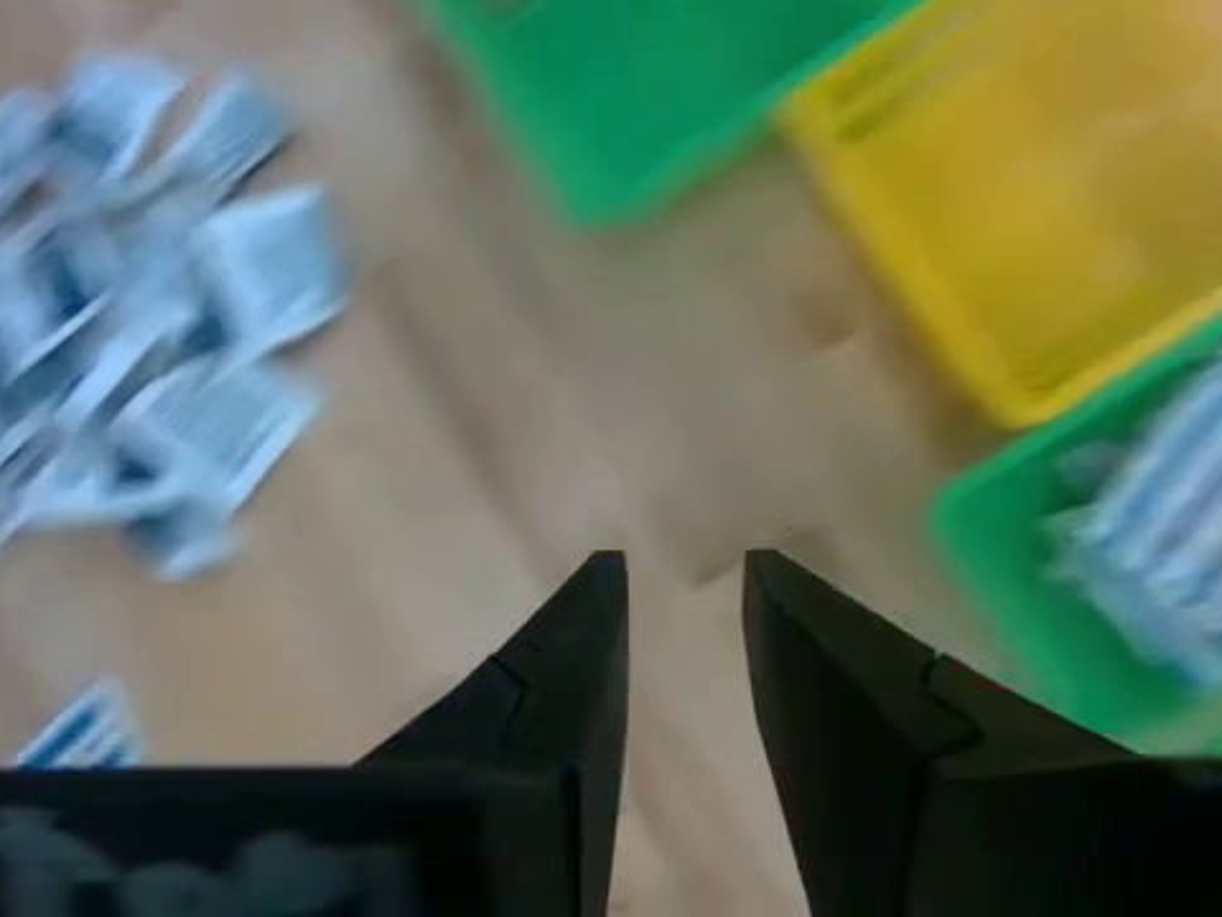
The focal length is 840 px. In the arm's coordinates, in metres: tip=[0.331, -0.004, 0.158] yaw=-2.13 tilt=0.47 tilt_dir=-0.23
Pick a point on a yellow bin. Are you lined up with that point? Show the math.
Yellow bin: pixel (1090, 156)
Where the gripper would land: (741, 555)
Error right in the picture ≈ 0.114 m
Error up in the picture ≈ 0.129 m
Picture right, in the arm's axes = (cos(yaw), sin(yaw)) = (cos(-2.13), sin(-2.13)) = (-0.531, -0.848)
Picture up, in the arm's axes = (-sin(yaw), cos(yaw)) = (0.848, -0.531)
Move = error right × picture right + error up × picture up = 0.114 × (-0.531, -0.848) + 0.129 × (0.848, -0.531) = (0.049, -0.165) m
Target = tip + move = (0.331, -0.004) + (0.049, -0.165) = (0.380, -0.169) m
Length of the move = √(0.049² + (-0.165)²) = 0.172 m
Lined up (within 0.02 m)? 0.172 ≥ 0.02, so no
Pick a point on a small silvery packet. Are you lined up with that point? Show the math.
Small silvery packet: pixel (268, 240)
Where the gripper would land: (741, 555)
Error right in the picture ≈ -0.161 m
Error up in the picture ≈ 0.109 m
Picture right, in the arm's axes = (cos(yaw), sin(yaw)) = (cos(-2.13), sin(-2.13)) = (-0.531, -0.848)
Picture up, in the arm's axes = (-sin(yaw), cos(yaw)) = (0.848, -0.531)
Move = error right × picture right + error up × picture up = -0.161 × (-0.531, -0.848) + 0.109 × (0.848, -0.531) = (0.178, 0.079) m
Target = tip + move = (0.331, -0.004) + (0.178, 0.079) = (0.509, 0.075) m
Length of the move = √(0.178² + 0.079²) = 0.195 m
Lined up (within 0.02 m)? 0.195 ≥ 0.02, so no
